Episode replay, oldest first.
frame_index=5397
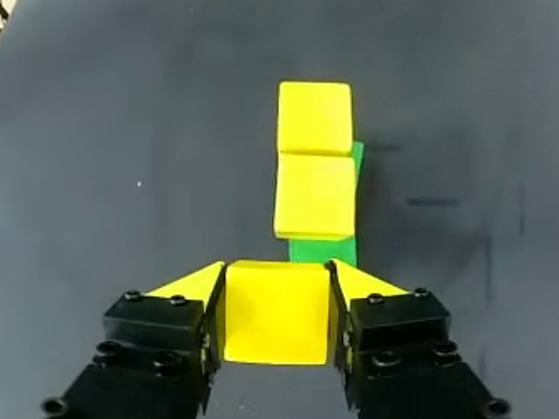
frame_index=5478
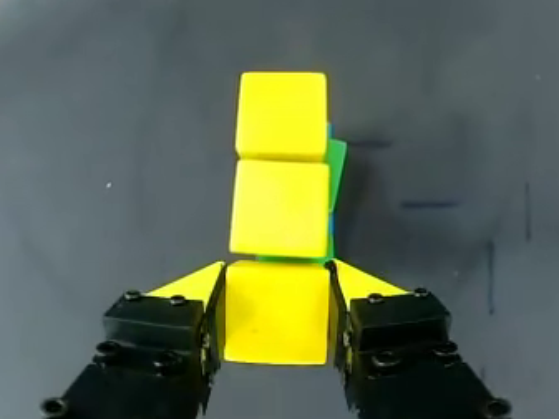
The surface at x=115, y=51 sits 216 mm from the camera.
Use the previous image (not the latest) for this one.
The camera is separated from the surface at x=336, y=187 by 133 mm.
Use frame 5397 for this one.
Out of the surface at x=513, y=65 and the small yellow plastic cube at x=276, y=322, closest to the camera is the small yellow plastic cube at x=276, y=322.
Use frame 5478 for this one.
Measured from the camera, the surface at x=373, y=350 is 71 mm away.
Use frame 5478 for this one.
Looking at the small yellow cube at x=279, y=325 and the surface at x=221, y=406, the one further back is the surface at x=221, y=406.
